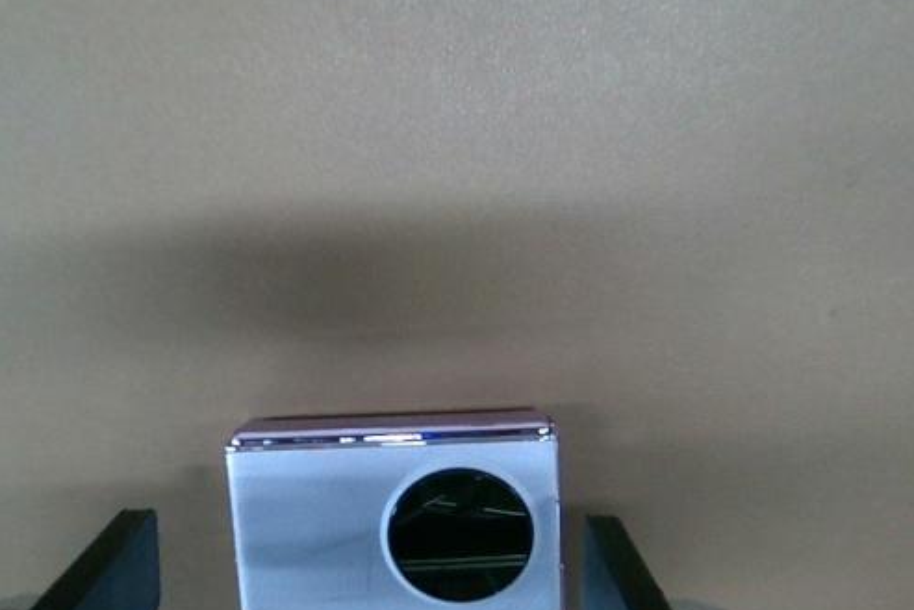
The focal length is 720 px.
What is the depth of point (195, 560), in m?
0.178
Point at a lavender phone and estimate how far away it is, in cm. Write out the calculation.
Location: (397, 538)
Edges: (238, 562), (558, 551)
Span in the image = √((558 − 238)² + (562 − 551)²) = 320 px
Actual span ≈ 7.2 cm
Depth = focal length × actual span / span in the image = 720 × 7.2 / 320 = 16.2 cm
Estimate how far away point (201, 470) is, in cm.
17.4
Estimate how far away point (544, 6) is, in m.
0.157
